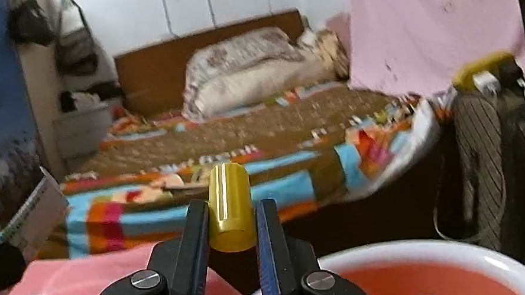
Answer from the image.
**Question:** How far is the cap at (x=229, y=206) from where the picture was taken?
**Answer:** Approx. 116 millimetres.

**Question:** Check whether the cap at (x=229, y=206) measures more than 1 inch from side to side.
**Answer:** Nope.

